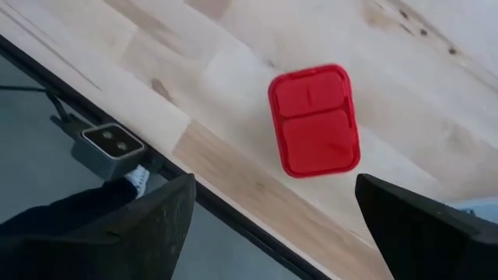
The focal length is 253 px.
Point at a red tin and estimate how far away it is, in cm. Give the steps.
Location: (313, 121)
Edges: (306, 68), (322, 175)
Size in the image = sqrt((322 - 306)**2 + (175 - 68)**2) = 108 px
True size ~ 6.5 cm
Depth = focal length * true size / size in the image = 253 * 6.5 / 108 = 15.2 cm
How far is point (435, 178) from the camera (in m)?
0.219
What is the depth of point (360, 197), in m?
0.102
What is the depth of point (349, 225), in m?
0.242
